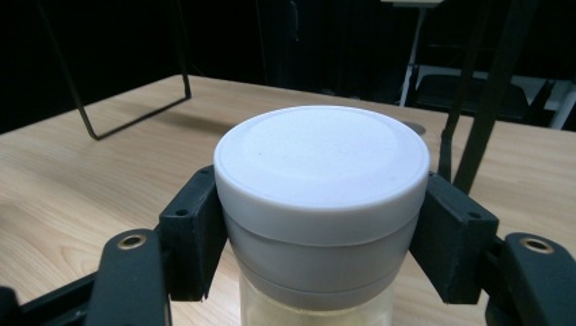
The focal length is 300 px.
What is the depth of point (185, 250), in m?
0.071
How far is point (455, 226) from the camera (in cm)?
7.1
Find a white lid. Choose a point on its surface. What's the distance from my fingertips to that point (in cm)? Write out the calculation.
Where the fingertips would meet: pixel (311, 180), depth: about 11.2 cm
White lid: pixel (322, 166), depth: about 7.2 cm
Ahead = object depth - fingertip depth = 7.2 - 11.2 = -4.0 cm
Right of the fingertips: about 0.0 cm
Down from the fingertips: about -0.6 cm
Straight-line distance = sqrt(ahead^2 + right^2 + down^2) = sqrt((-4.0)^2 + 0.0^2 + (-0.6)^2) = 4.0 cm
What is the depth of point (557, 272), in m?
0.056
